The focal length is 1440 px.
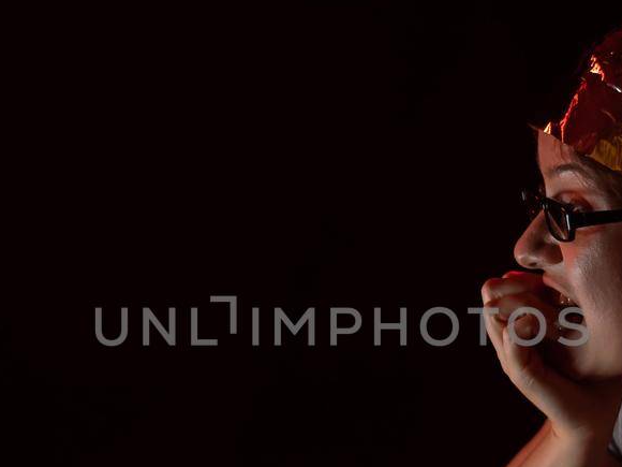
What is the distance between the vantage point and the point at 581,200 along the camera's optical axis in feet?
4.85

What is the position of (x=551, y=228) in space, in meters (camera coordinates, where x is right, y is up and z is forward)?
(0.25, 0.01, 1.51)

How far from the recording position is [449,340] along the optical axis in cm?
266

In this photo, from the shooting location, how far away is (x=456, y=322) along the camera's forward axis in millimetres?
2645

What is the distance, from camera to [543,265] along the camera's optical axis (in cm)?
154

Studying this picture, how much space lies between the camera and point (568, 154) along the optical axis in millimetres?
1490

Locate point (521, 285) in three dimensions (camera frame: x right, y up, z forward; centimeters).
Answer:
(26, -6, 175)

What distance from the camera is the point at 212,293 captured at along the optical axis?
261 cm

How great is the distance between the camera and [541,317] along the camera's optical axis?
5.65 feet

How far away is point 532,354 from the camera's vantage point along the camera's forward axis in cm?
170

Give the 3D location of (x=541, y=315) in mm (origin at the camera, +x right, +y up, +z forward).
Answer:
(277, -98, 1724)

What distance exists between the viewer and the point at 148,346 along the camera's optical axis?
8.63 feet
